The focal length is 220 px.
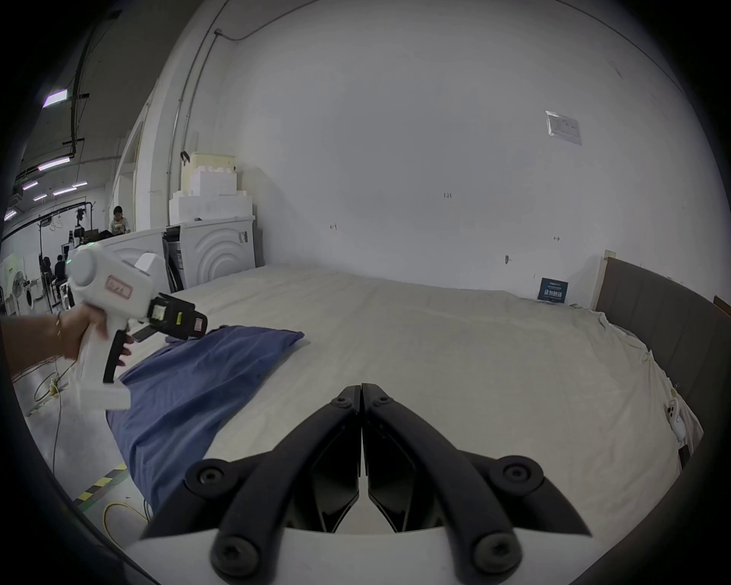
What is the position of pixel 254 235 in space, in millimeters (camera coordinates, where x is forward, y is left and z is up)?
(1521, 879, 457)

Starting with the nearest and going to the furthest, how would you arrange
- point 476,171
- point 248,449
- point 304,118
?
point 248,449
point 476,171
point 304,118

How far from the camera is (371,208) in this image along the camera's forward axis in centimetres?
113.8

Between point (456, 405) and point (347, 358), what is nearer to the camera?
point (456, 405)

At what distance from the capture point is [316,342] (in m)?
0.518

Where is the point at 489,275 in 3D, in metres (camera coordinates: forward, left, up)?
(0.996, -0.637, 0.089)

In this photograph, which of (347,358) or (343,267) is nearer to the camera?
(347,358)

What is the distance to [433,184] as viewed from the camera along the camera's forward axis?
38.41 inches

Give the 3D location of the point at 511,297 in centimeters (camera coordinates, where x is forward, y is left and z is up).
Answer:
(88.4, -69.5, -2.1)

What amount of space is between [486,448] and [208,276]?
4.668ft

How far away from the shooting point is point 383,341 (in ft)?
1.764

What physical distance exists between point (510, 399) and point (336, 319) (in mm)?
500

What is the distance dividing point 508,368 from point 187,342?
768 millimetres

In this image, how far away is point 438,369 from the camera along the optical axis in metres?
0.436

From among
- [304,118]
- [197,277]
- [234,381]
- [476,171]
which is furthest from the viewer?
[304,118]

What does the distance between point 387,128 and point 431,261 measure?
0.778 m

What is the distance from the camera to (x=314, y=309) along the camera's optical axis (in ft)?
2.325

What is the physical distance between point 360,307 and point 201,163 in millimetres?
1438

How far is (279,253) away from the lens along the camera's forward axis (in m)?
1.467

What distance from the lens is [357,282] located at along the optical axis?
1.033 m

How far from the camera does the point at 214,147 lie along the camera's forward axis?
1455 mm

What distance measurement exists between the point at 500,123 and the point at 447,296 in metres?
0.948
